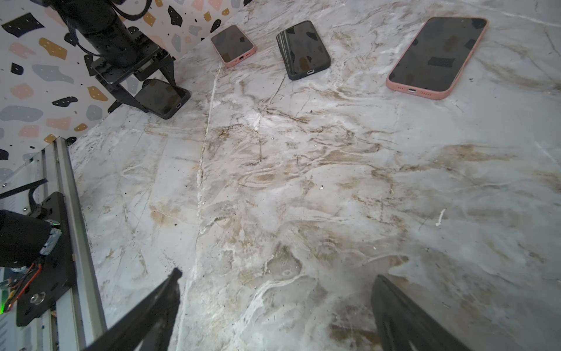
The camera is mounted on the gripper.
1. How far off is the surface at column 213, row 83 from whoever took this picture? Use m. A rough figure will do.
The depth is 0.41 m.
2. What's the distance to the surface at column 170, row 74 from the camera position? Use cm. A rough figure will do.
Somewhere near 39 cm.
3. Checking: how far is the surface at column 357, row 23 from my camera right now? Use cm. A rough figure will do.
It's roughly 37 cm from the lens.
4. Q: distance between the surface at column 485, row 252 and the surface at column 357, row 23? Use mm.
About 384 mm, straight-line.
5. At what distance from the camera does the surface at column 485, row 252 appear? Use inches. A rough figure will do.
6 in or so.
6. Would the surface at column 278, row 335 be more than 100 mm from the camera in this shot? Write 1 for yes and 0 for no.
1
